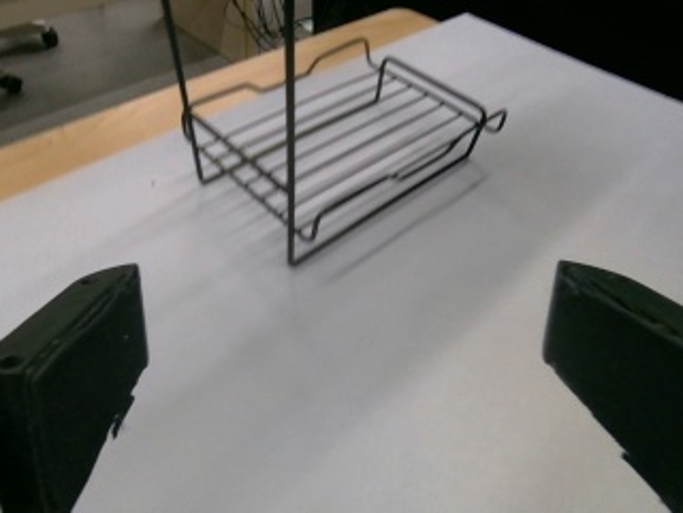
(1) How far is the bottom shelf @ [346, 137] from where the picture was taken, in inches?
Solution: 15.8 inches.
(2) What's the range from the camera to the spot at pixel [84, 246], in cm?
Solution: Maybe 29.3 centimeters.
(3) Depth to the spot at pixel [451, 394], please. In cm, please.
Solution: 25.6 centimeters.
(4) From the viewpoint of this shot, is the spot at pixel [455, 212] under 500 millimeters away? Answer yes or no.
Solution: yes
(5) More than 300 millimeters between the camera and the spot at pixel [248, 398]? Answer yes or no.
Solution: no
